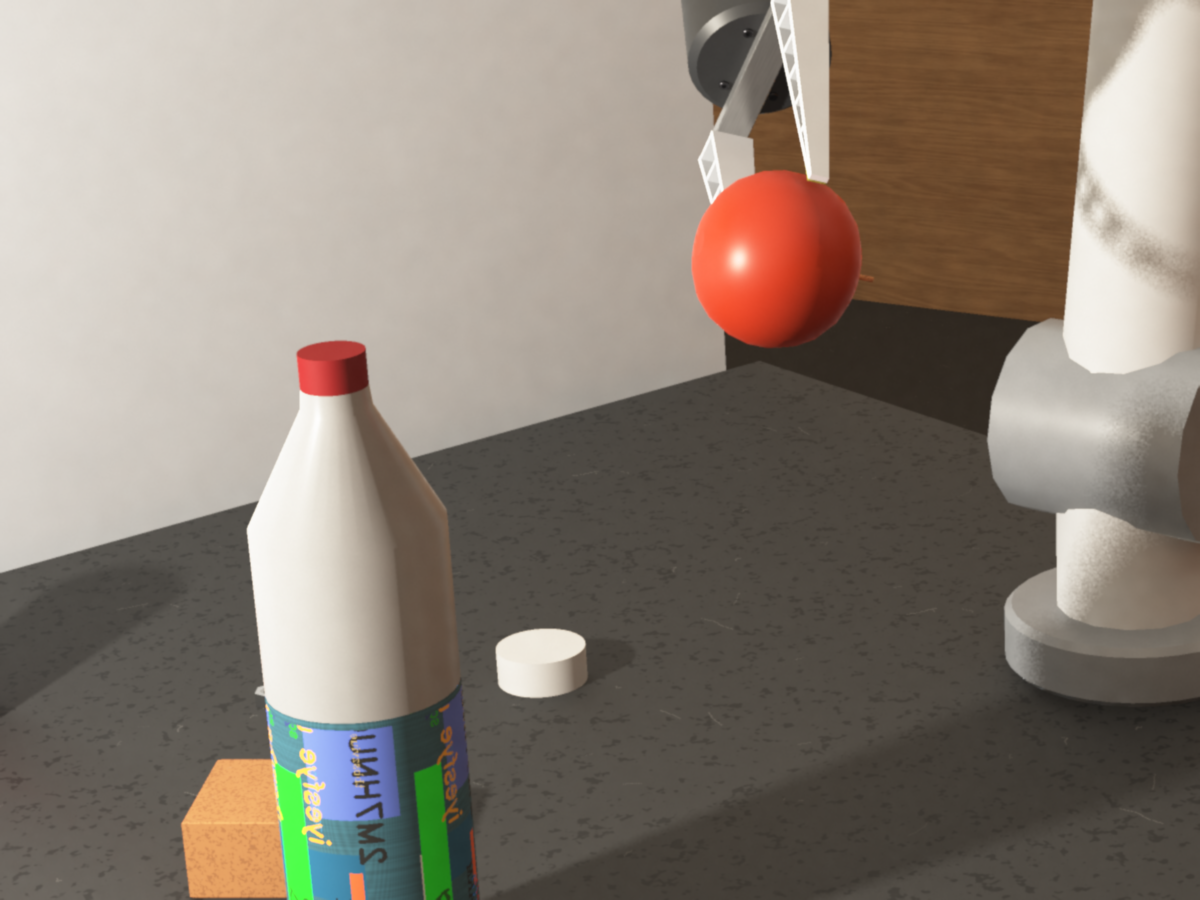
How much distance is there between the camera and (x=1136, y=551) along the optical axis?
158.2 cm

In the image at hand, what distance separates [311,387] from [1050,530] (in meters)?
0.75

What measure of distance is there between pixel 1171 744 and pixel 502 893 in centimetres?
37.7

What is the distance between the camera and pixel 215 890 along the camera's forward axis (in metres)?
1.43

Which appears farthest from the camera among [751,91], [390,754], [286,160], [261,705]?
[286,160]

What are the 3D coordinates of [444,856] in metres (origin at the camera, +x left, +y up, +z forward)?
(0.070, -0.182, 1.284)

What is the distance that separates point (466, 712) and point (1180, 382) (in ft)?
1.44

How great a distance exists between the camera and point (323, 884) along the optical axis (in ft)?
4.20

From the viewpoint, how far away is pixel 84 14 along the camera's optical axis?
1901 mm

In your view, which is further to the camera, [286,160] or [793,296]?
[286,160]

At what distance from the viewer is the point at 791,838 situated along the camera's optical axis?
4.785 ft

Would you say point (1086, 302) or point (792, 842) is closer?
point (792, 842)

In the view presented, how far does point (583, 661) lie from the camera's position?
5.436ft

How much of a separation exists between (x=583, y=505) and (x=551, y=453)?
115 mm

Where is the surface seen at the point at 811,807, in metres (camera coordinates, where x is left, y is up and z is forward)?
(-0.110, -0.186, 1.491)

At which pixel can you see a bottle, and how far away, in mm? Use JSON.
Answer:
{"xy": [360, 653], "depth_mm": 1237}

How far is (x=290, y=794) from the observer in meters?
1.27

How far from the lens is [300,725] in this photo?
1.26m
